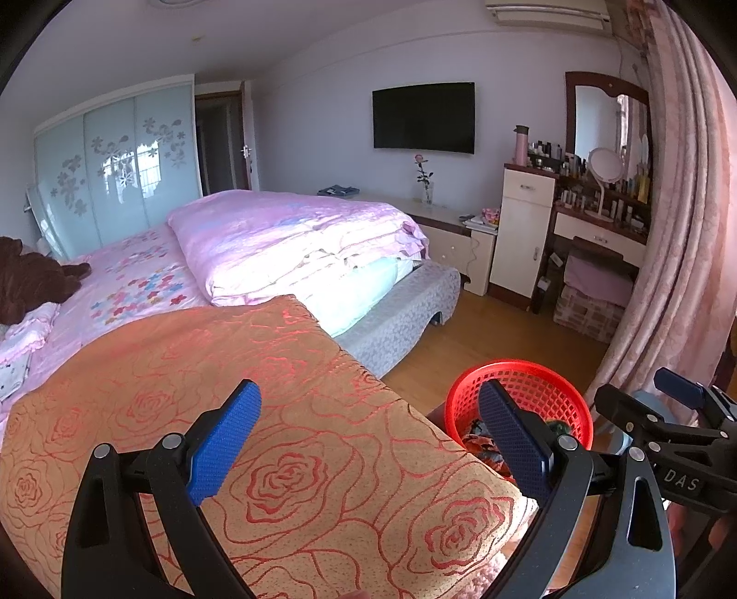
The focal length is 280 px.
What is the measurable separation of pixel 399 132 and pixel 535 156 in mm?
1119

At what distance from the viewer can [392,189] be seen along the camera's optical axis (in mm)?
2294

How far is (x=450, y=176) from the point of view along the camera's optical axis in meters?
1.859

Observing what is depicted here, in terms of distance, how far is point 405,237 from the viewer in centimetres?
111.0

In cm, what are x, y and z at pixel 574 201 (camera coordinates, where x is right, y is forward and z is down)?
(109.6, 114.2, -56.4)

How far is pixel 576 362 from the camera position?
1070mm

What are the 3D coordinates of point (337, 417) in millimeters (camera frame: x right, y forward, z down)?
(-30, 255, 104)

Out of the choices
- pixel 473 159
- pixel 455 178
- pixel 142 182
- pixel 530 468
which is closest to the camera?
pixel 530 468

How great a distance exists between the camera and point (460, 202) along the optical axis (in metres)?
1.901

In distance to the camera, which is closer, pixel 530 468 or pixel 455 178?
pixel 530 468

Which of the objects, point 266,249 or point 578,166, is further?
point 578,166

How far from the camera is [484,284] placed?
1601 millimetres

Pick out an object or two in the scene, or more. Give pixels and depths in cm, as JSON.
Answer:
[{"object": "orange rose-patterned blanket", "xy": [203, 368], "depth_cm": 30.4}, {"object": "folded pink quilt", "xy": [295, 240], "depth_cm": 80.1}, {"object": "basket", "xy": [539, 387], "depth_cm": 36.2}]

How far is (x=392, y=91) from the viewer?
1.761m

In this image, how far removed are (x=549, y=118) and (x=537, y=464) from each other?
193.9cm

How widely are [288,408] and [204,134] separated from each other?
13.365 ft

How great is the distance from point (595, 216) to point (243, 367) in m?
1.524

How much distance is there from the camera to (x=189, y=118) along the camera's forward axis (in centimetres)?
238.5
